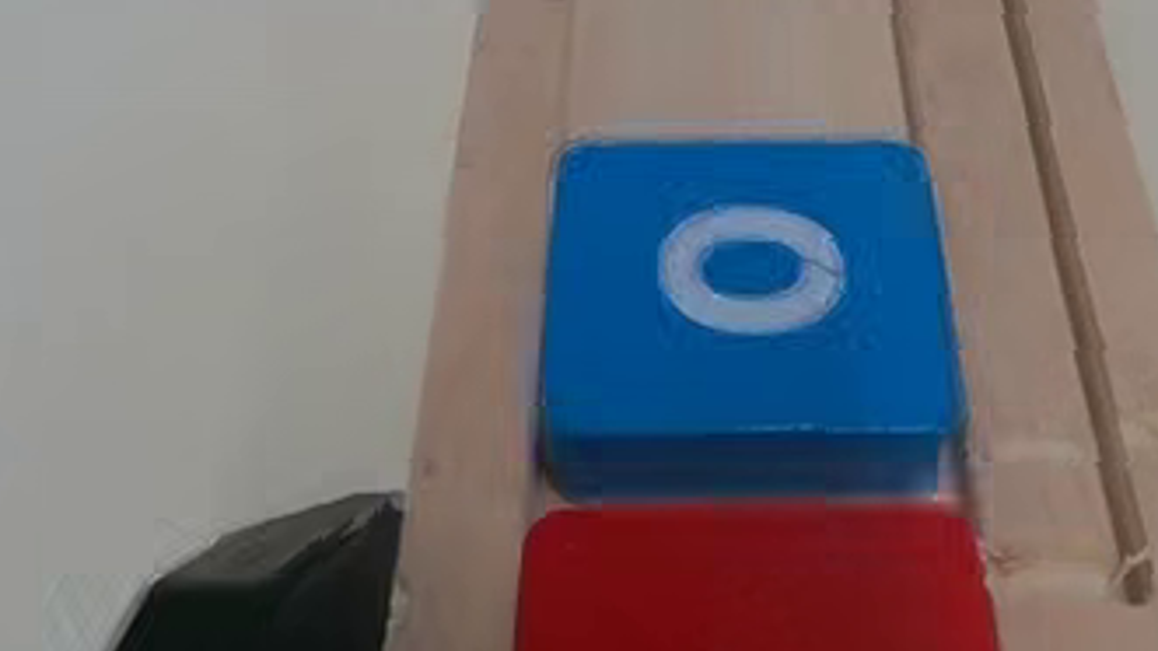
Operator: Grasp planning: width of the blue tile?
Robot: 0.031 m
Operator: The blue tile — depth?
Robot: 0.105 m
